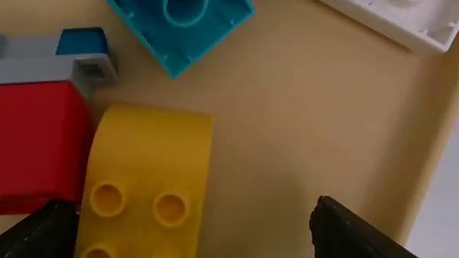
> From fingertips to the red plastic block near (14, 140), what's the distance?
5.1 centimeters
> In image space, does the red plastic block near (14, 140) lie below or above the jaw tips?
above
